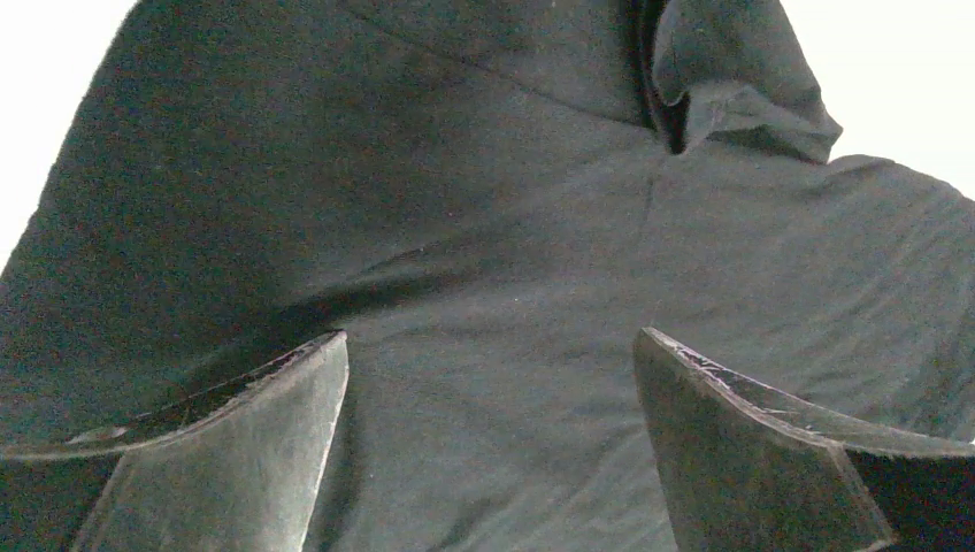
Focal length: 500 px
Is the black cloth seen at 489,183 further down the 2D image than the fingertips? no
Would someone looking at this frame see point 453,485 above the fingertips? no
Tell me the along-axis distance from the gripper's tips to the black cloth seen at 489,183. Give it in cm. 4.3 centimetres
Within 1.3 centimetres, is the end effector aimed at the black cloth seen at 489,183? no
